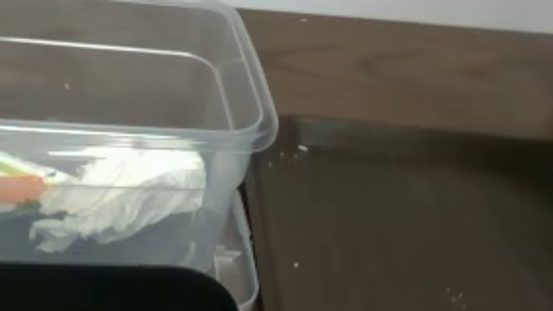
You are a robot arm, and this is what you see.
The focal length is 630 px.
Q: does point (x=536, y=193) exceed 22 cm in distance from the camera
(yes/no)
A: yes
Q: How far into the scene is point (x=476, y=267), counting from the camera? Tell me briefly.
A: Estimated at 37.6 cm.
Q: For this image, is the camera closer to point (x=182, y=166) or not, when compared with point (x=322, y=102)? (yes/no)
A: yes
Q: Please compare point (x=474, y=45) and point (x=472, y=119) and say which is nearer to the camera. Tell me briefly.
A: Closer: point (x=472, y=119)
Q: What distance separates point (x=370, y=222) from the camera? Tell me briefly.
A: About 38.8 cm.
